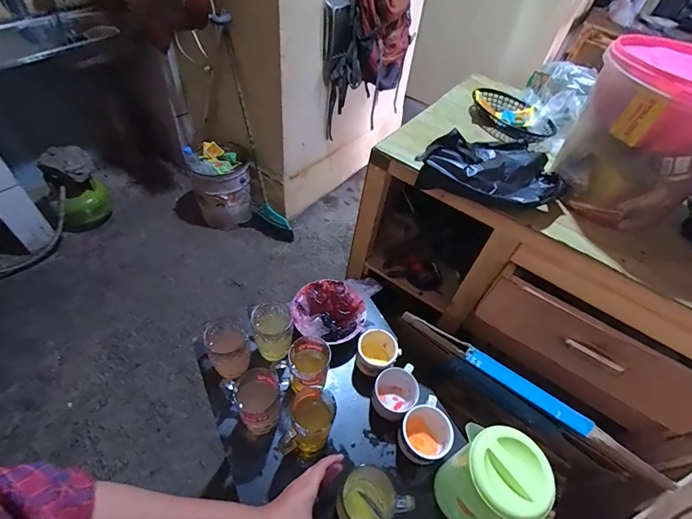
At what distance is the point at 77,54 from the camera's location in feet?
5.712

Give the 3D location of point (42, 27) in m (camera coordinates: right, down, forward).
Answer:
(-1.598, -1.223, 1.910)

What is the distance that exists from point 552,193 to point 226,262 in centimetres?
175.5

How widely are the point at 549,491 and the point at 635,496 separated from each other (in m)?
0.447

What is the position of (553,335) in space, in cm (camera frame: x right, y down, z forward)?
(39.2, 14.3, 68.6)

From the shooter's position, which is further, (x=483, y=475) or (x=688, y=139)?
(x=688, y=139)

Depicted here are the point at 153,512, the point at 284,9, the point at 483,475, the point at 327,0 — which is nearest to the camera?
the point at 153,512

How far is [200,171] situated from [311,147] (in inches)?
23.30

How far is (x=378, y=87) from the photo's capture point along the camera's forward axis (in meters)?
1.869

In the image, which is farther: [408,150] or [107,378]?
[107,378]

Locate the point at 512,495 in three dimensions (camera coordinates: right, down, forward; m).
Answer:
(0.209, 0.296, 0.456)

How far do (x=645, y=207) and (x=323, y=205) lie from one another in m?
1.733

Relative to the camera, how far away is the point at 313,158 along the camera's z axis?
2005 millimetres

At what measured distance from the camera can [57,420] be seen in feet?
4.401

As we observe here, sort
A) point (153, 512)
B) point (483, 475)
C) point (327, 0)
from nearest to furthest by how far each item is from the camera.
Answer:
point (153, 512)
point (483, 475)
point (327, 0)

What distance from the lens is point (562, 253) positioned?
0.640 metres

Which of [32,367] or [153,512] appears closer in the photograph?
[153,512]

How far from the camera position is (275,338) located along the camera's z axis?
2.155 feet

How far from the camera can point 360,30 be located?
1694mm

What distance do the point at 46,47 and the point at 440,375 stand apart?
2186 mm

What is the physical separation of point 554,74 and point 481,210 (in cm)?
46.4

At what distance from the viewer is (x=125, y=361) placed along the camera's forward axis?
1.498 metres

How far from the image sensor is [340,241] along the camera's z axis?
7.033 ft
